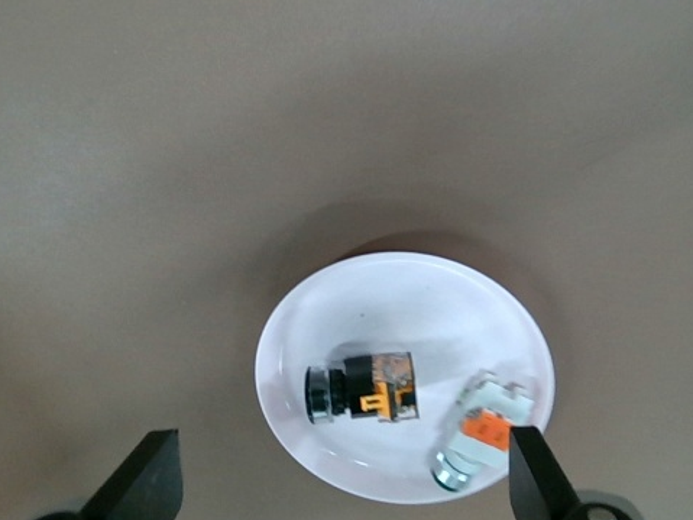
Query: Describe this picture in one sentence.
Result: A white round plate holding two small electrical-looking parts, one black and orange and the other white and orange, sits on a plain brownish-grey surface, with two dark gripper fingers at the bottom edge.
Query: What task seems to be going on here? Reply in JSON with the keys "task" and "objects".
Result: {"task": "picking up parts from a plate or placing them on it", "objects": ["black and orange part", "white and orange part", "white plate"]}
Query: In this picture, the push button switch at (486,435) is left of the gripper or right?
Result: Right.
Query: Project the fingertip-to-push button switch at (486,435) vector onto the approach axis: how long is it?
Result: 16.8 centimetres.
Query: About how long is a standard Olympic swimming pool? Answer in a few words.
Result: 50 metres long
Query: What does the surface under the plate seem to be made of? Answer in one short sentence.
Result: It looks like a smooth, plain brownish-grey material, but exactly what it's made of isn't clear.
